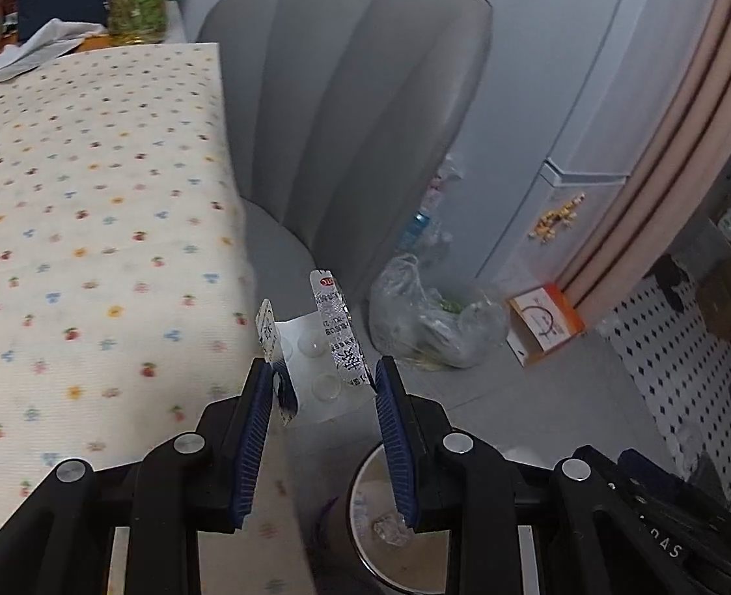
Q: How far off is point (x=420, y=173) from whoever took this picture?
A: roughly 41.4cm
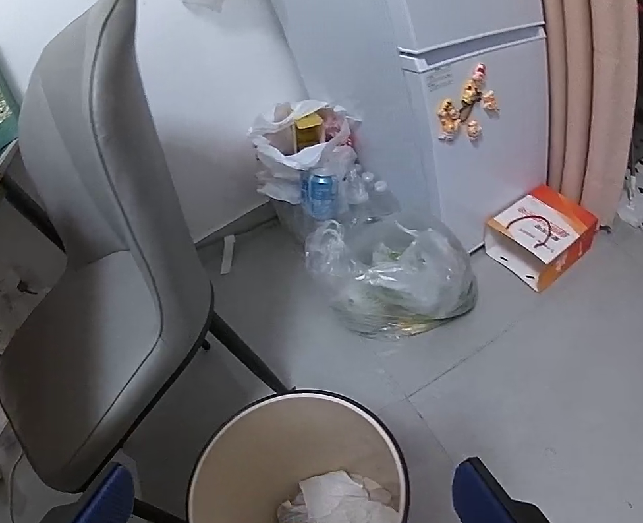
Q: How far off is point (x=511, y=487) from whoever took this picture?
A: roughly 63.0cm
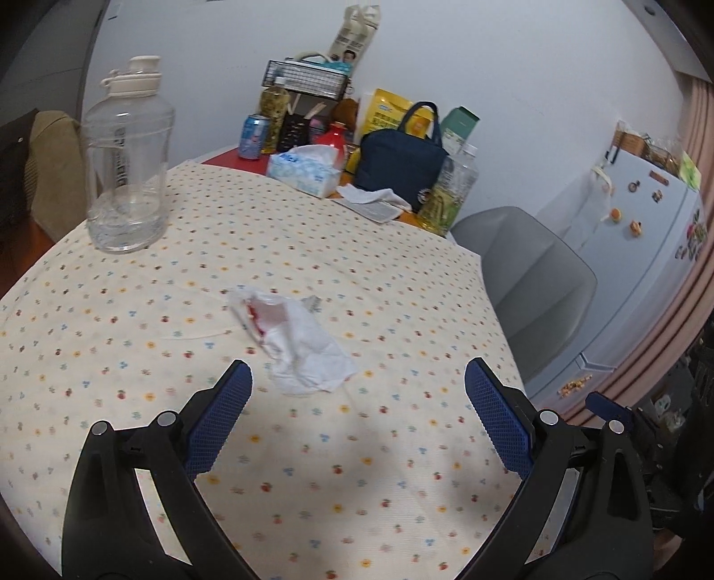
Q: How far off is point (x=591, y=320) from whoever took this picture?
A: roughly 79.8cm
